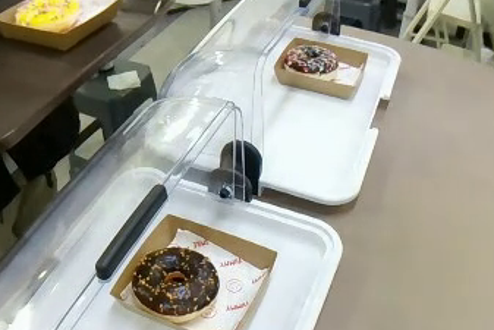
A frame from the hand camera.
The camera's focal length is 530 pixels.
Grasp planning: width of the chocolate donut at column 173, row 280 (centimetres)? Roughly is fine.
roughly 9 cm
